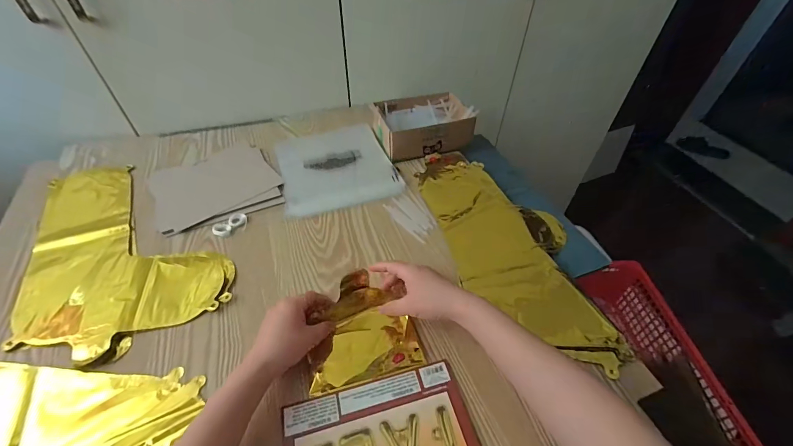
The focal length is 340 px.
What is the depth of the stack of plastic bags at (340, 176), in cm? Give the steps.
Edges: (285, 206), (404, 181)
Physical size ≈ 23.8 cm
Size in pixels = √((404 - 285)² + (206 - 181)²) = 122 px
Depth = focal length · physical size / size in pixels = 340 · 23.8 / 122 = 66.3 cm
